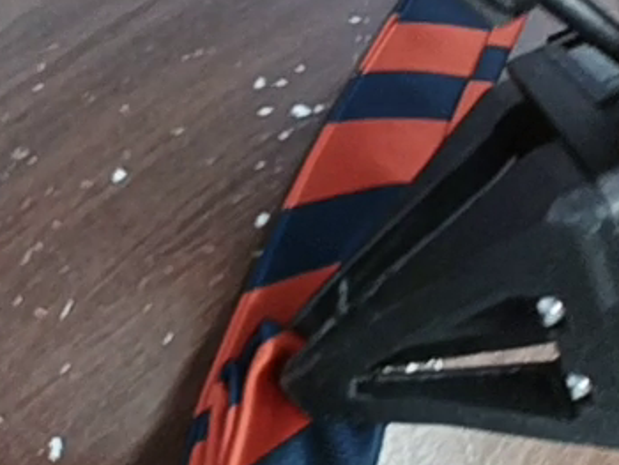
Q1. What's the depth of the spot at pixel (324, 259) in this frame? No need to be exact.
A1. 6 inches or so.

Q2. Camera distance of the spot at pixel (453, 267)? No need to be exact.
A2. 4 inches or so.

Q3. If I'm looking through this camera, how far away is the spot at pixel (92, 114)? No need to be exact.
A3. 6 inches from the camera.

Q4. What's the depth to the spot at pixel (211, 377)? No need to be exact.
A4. 6 inches or so.

